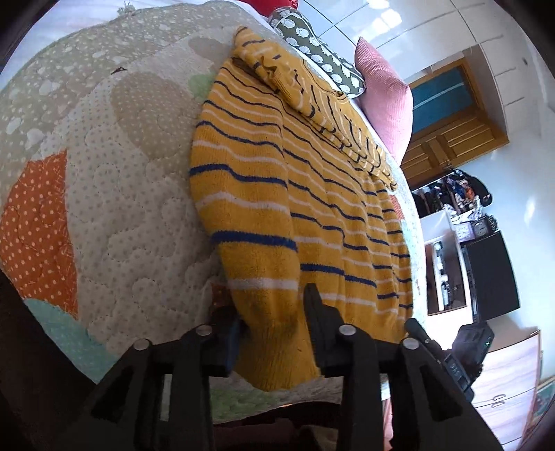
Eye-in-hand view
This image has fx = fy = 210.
the yellow striped sweater at (x=312, y=207) range from camera: 7.2 inches
real distance the point at (x=416, y=83) to the point at (x=368, y=340): 124.5 inches
deeper object, the point at (x=368, y=340) vs the point at (x=230, y=169): The point at (x=230, y=169)
